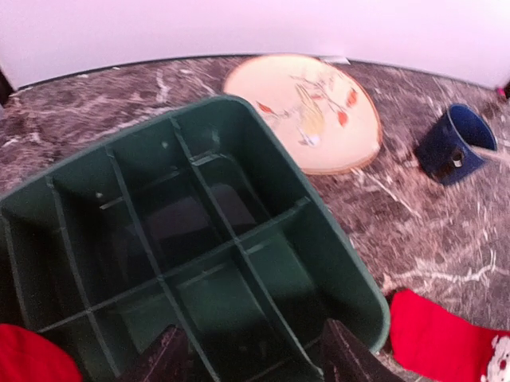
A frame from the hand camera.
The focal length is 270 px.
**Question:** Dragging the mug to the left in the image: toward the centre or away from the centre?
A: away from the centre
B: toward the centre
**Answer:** B

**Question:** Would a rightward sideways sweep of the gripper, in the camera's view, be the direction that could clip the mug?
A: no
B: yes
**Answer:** B

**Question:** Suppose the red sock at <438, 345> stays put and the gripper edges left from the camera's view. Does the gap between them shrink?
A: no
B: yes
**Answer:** A

